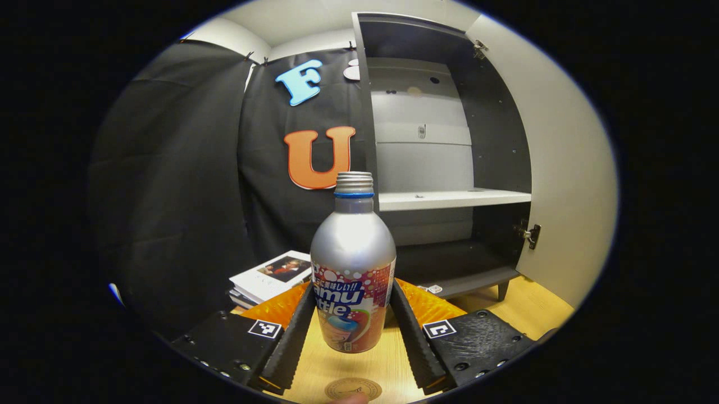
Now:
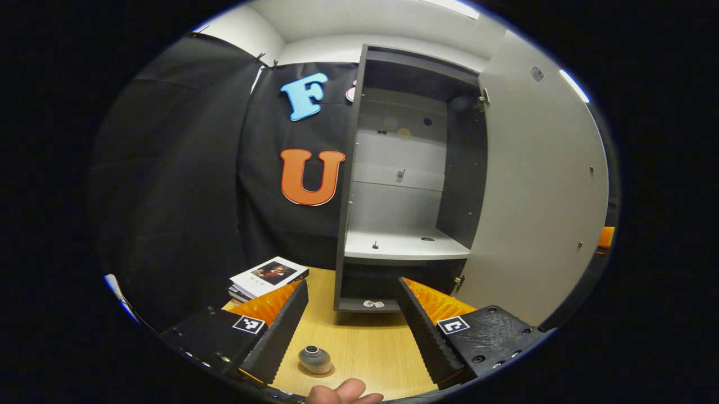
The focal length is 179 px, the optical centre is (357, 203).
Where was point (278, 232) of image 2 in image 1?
[290, 224]
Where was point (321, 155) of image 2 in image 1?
[329, 132]
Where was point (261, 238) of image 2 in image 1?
[272, 233]
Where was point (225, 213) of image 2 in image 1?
[229, 210]
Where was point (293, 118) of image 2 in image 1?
[293, 103]
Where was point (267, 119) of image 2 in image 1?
[266, 108]
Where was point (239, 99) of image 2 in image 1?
[233, 92]
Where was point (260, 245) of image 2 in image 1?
[272, 241]
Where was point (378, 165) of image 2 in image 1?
[397, 123]
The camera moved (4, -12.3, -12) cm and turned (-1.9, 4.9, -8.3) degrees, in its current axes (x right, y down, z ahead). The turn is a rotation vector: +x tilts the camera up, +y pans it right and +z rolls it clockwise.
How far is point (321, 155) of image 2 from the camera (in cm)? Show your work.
Same point in image 1: (329, 132)
Lens distortion: too large to triangulate
Depth ≈ 78.3 cm
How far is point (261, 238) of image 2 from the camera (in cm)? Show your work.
Same point in image 1: (272, 233)
Lens distortion: too large to triangulate
Depth ≈ 83.5 cm
